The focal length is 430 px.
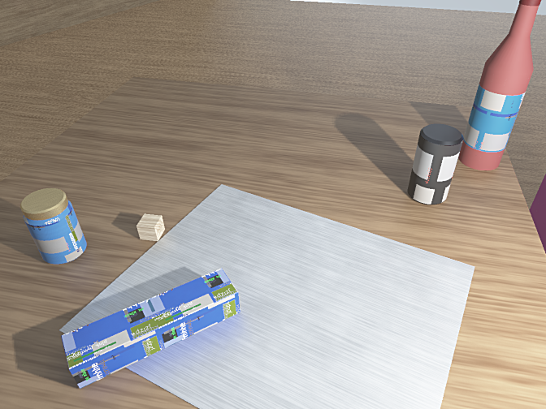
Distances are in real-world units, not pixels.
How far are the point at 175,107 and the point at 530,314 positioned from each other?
824mm

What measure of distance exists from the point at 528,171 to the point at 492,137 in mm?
1488

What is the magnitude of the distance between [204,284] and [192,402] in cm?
13.4

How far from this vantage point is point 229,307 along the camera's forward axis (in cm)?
53.3

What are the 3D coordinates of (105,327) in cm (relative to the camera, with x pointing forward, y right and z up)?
(49.0, -18.6, -13.7)

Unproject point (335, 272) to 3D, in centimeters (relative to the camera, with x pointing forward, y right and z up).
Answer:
(60.1, 8.7, -9.5)

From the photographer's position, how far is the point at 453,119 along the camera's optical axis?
37.77 inches

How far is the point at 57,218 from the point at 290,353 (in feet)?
1.15

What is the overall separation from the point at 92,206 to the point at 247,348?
386 millimetres

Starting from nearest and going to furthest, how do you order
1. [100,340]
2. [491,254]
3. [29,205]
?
1. [100,340]
2. [29,205]
3. [491,254]

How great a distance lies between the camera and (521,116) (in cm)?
244.1

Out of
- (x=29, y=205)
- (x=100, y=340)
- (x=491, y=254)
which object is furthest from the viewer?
(x=491, y=254)

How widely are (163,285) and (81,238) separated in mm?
146

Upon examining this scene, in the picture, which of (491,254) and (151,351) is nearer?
(151,351)

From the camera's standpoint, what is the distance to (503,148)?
774mm

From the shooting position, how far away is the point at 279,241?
0.65 m

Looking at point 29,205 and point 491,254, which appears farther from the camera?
point 491,254

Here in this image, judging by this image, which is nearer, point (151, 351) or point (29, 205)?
point (151, 351)

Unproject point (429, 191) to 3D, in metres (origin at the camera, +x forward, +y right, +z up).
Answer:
(0.697, 0.256, 0.021)

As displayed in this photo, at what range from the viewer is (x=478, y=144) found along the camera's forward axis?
2.537 ft

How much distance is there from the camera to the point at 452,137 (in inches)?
25.67

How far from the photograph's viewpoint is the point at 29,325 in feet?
1.79

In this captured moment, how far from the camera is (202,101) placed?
104.6 cm
